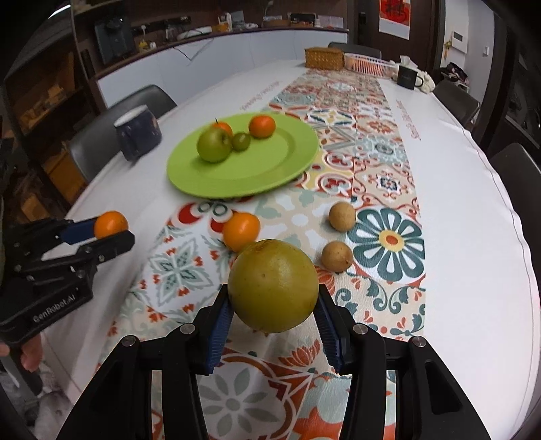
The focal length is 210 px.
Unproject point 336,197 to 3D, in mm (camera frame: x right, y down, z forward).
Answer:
(72, -40, 228)

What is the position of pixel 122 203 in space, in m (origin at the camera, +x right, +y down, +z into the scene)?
(-0.233, -0.046, 0.258)

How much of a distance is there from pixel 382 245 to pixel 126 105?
0.673 meters

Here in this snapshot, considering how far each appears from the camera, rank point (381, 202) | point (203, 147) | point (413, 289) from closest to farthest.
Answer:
1. point (413, 289)
2. point (381, 202)
3. point (203, 147)

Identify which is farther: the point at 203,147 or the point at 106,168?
the point at 106,168

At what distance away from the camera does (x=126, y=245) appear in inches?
5.34

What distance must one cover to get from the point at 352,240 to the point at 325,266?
1.75 inches

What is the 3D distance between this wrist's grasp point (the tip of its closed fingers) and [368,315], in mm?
87

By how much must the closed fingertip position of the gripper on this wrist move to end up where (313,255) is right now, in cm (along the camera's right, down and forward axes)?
(3.5, -1.6, 6.0)

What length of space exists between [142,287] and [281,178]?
188mm

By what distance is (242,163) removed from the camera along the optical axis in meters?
0.268

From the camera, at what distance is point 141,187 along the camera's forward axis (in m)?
0.273

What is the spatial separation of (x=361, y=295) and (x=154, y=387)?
0.659ft

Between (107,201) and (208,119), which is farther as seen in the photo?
(208,119)

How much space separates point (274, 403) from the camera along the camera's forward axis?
11.8 centimetres

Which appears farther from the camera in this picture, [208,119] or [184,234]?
[208,119]

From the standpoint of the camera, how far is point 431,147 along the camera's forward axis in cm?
29.7

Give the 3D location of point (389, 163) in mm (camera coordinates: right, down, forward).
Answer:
(171, -102, 263)

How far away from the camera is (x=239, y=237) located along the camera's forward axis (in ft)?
0.581

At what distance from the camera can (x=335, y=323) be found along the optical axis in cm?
7.8

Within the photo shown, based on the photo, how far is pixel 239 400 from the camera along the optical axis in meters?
0.120

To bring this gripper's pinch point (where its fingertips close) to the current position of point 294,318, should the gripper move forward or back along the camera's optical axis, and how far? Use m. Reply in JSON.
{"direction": "back", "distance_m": 0.040}

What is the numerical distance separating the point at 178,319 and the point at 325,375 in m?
0.132

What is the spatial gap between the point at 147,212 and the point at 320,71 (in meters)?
0.826

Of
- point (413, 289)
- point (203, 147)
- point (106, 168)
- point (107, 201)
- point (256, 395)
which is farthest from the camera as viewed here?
point (106, 168)

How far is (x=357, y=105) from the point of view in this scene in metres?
0.400

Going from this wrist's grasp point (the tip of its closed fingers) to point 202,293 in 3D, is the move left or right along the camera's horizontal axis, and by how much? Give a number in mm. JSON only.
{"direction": "left", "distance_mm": 65}
